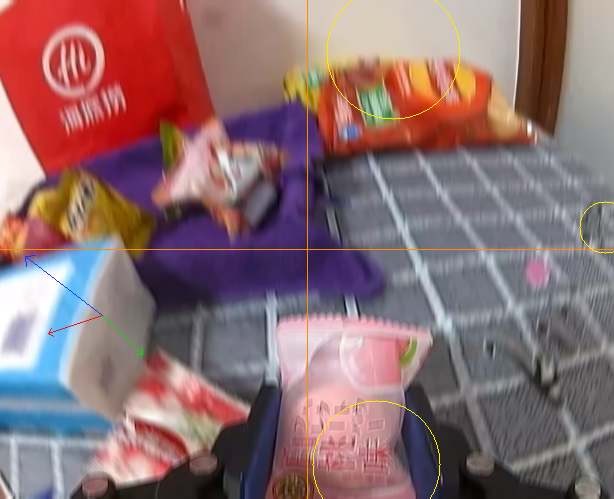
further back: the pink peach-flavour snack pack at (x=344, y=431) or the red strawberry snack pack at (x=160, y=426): the red strawberry snack pack
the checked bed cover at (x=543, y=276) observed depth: 0.18m
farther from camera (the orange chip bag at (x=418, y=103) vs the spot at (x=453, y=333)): the orange chip bag at (x=418, y=103)
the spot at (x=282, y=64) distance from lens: 0.45m
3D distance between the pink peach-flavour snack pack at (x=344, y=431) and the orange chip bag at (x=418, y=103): 0.29m
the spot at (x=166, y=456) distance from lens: 0.13m
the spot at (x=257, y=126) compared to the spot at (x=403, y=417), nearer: the spot at (x=403, y=417)
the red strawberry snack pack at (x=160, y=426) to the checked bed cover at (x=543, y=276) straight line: 0.21m
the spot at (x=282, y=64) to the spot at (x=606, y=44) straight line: 0.43m
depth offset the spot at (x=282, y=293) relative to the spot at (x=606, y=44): -0.09m
